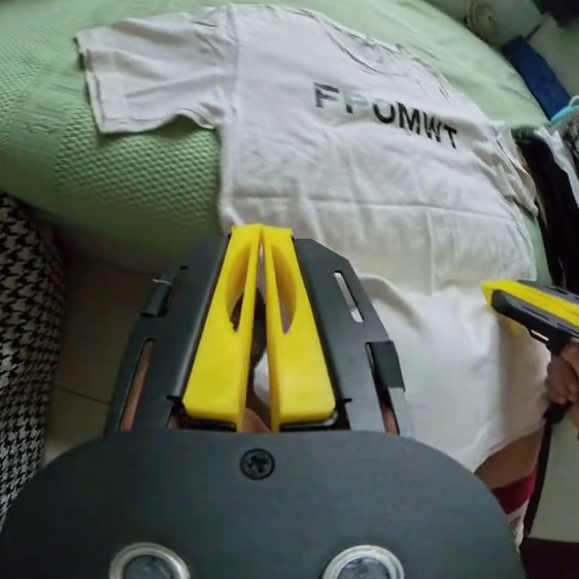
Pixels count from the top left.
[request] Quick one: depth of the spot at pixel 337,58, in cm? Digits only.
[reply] 38.5
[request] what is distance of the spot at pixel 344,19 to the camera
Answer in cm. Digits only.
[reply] 45.2
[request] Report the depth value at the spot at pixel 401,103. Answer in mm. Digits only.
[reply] 406
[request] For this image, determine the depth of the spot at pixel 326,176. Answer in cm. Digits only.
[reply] 33.3
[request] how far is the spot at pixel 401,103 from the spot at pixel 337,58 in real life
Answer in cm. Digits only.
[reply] 13.5
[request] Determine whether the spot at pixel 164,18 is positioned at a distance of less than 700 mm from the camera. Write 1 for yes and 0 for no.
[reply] 1
